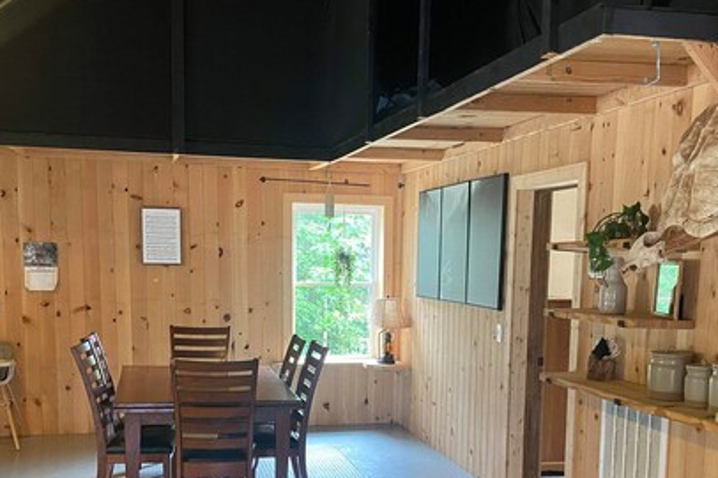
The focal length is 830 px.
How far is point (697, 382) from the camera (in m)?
3.119
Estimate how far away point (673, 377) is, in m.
3.244
